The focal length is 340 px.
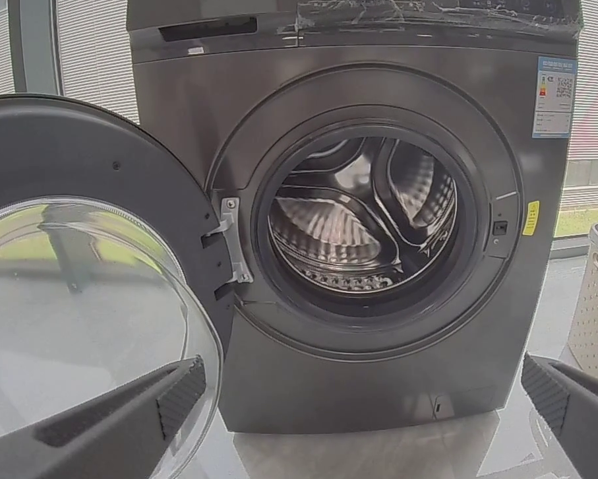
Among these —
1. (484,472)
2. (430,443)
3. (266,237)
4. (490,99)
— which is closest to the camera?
(490,99)

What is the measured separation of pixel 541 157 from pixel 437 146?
0.157 m

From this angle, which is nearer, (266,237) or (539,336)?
(266,237)

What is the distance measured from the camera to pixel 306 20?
0.334 m

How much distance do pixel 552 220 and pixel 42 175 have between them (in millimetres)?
619

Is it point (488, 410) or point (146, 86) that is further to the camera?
point (488, 410)

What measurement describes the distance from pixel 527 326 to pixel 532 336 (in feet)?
1.331

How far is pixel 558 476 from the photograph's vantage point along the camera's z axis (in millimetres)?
481

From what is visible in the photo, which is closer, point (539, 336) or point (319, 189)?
point (319, 189)

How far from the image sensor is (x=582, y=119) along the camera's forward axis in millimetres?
921

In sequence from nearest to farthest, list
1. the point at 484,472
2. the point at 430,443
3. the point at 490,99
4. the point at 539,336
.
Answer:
1. the point at 490,99
2. the point at 484,472
3. the point at 430,443
4. the point at 539,336

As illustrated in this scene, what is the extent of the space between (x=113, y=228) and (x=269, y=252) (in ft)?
0.748

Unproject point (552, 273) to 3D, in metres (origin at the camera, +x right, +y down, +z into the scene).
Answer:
(0.911, 0.153, 1.049)

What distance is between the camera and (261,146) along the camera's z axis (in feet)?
1.383

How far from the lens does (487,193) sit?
42.6 cm

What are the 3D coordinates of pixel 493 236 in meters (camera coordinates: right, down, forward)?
(0.283, 0.002, 0.454)

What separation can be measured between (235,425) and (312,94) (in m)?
0.650

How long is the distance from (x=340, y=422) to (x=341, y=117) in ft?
1.893

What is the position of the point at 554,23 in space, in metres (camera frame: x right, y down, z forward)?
(0.312, -0.263, 0.296)

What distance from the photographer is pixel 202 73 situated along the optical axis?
37.9 cm

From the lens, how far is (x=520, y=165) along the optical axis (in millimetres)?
396

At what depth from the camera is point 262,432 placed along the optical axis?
2.251ft

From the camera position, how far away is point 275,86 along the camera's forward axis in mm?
380
